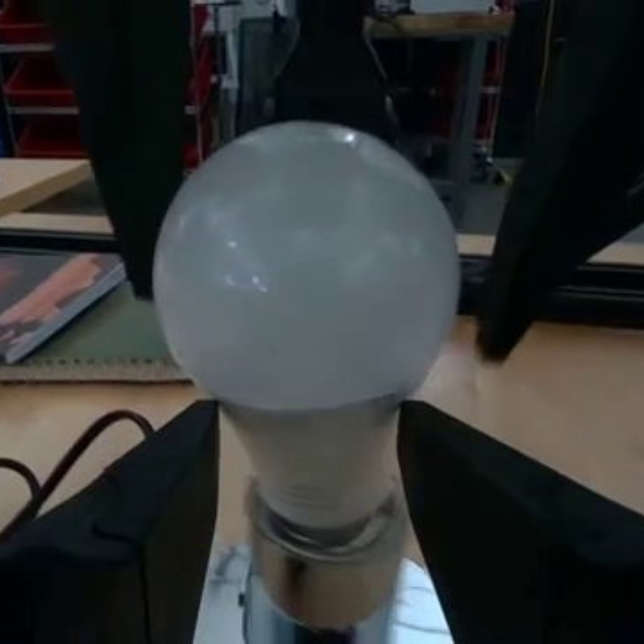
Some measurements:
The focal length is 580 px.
1. For the lightbulb at <306, 271>, give the up-or-down offset from the gripper's boresight in the wrist image.
up: 33 mm
